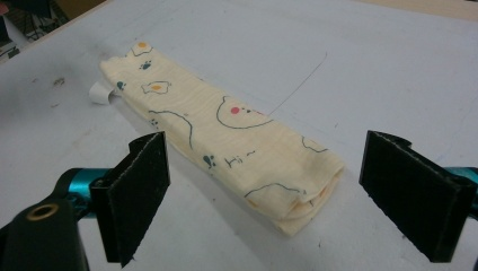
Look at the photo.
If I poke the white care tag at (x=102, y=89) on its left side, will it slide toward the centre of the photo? yes
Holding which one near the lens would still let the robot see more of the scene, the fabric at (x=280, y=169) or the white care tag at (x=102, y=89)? the white care tag
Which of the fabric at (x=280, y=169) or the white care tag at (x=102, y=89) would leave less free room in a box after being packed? the fabric
